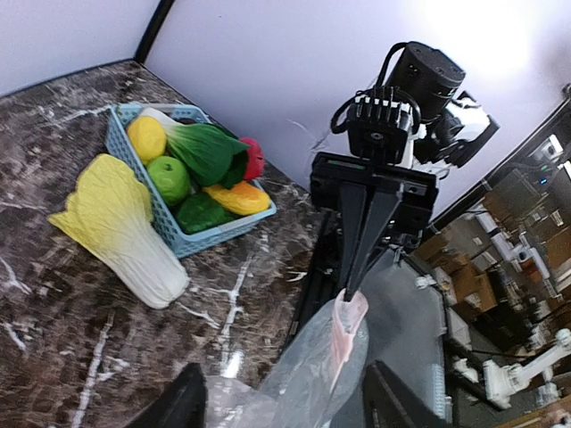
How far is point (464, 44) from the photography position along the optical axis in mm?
560

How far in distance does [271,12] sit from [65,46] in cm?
50.8

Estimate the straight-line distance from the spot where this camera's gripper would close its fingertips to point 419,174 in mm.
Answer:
181

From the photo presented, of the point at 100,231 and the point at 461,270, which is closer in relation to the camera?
the point at 100,231

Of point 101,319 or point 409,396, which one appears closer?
point 409,396

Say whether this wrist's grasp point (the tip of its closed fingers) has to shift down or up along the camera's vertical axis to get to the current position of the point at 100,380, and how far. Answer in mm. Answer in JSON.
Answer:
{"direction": "down", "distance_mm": 140}

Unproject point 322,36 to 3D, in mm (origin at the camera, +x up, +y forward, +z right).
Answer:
(442, 661, 111)

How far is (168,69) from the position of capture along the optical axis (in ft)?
2.677

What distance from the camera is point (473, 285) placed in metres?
2.793

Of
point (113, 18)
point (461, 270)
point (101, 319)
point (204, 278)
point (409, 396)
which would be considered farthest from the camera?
point (461, 270)

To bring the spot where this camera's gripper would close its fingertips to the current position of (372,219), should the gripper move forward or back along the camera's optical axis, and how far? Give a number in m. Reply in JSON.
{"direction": "forward", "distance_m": 0.109}

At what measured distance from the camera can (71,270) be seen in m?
0.340

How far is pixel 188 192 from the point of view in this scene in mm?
456

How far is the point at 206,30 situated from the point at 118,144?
1.572 feet

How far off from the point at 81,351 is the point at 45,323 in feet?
0.188

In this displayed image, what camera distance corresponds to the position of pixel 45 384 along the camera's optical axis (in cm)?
23.5

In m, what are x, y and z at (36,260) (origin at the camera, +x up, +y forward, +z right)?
(-0.060, 0.313, -0.318)

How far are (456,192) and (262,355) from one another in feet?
2.203

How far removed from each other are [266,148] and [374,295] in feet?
1.626

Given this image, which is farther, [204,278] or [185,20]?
[185,20]

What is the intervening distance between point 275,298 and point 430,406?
47.7 centimetres

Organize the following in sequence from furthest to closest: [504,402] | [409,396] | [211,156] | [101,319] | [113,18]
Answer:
[504,402], [113,18], [211,156], [101,319], [409,396]

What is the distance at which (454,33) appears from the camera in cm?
55.6

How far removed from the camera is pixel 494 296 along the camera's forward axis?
111.21 inches

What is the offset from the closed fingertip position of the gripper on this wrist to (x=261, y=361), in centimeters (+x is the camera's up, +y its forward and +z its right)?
(-16.8, 33.7, -2.6)

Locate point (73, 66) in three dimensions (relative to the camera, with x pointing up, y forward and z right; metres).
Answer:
(0.361, 0.566, -0.494)

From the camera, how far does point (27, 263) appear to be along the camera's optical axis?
0.302m
